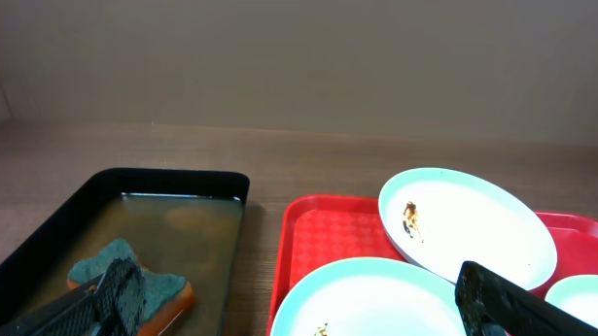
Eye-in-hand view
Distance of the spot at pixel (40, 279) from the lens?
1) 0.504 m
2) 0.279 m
2
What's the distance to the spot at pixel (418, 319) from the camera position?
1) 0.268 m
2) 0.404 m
1
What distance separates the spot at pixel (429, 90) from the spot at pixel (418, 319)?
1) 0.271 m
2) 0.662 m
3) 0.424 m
3
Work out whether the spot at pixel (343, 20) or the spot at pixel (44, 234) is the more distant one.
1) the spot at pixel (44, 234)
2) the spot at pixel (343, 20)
2
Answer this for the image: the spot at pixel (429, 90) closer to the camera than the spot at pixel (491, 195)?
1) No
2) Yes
1
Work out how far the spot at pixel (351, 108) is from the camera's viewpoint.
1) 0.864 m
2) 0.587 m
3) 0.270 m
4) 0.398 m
2
